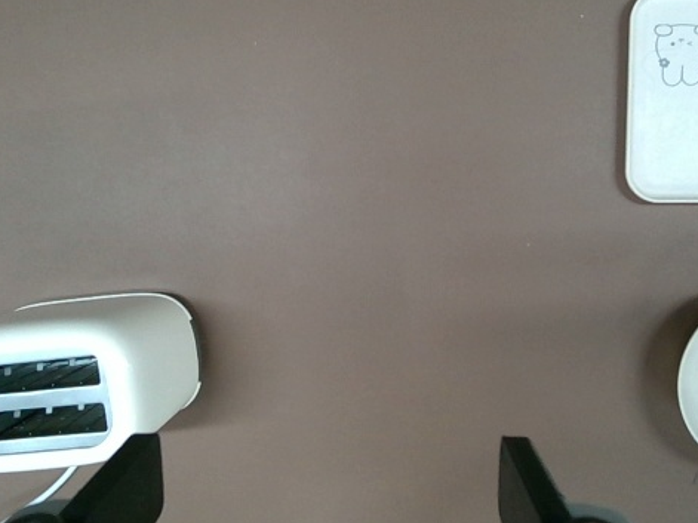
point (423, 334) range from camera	25 in
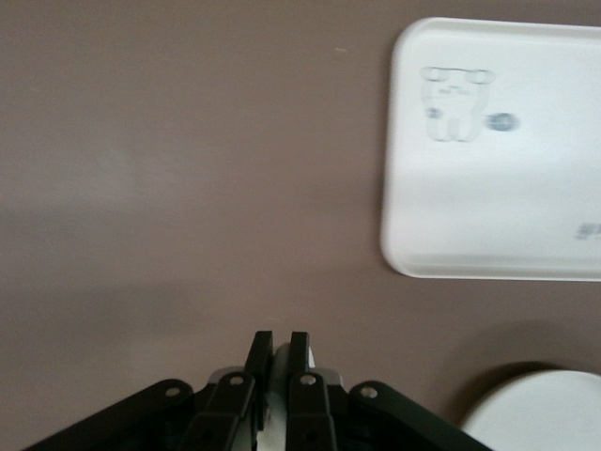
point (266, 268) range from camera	13 in
